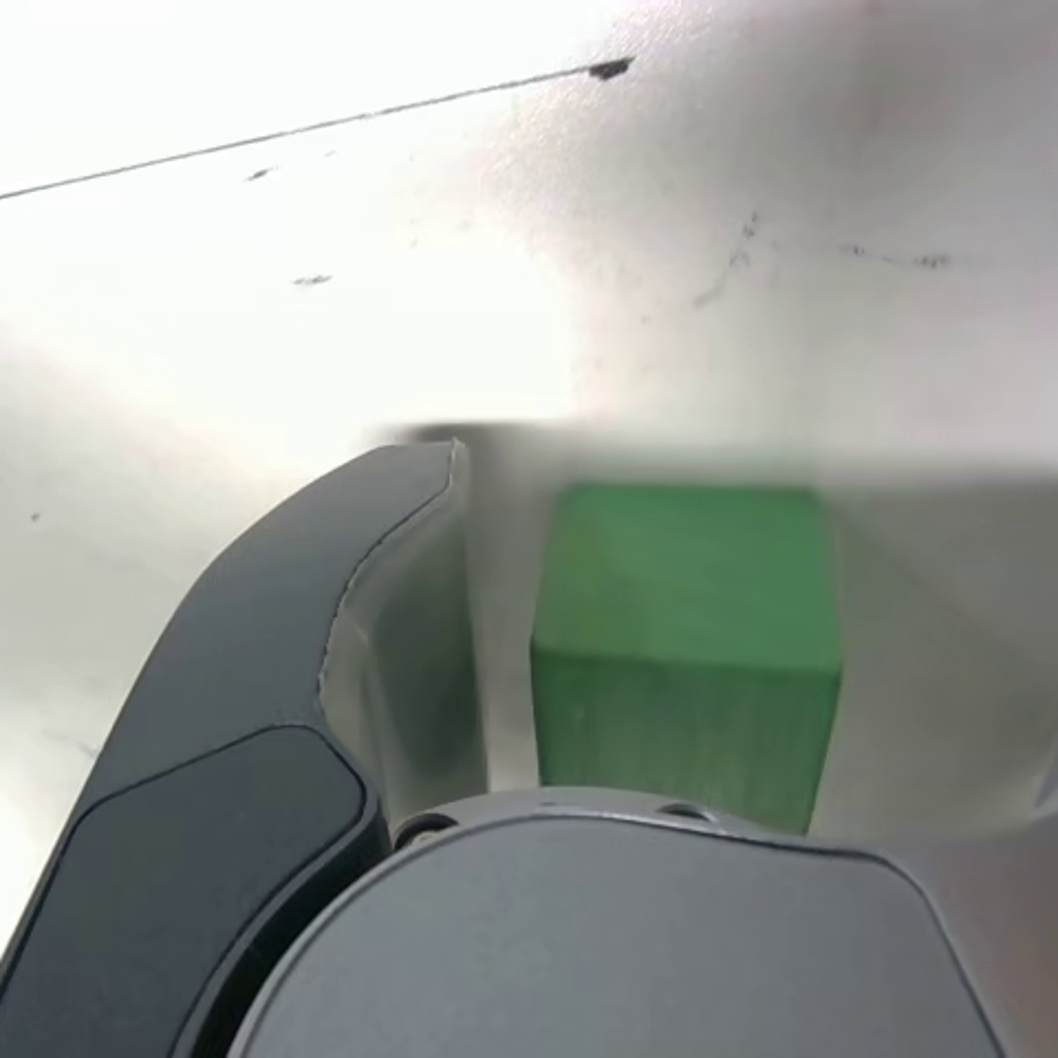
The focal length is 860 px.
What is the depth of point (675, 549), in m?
0.125
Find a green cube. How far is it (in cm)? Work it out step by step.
Position in the image: (688, 640)
Edge pixels: (536, 617), (840, 668)
Size in the image = √((840 - 536)² + (668 - 617)²) = 308 px
Real size ≈ 3.9 cm
Distance from the camera = focal length · real size / size in the image = 860 · 3.9 / 308 = 10.9 cm
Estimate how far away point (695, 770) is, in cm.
11.8
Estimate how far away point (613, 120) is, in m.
0.109
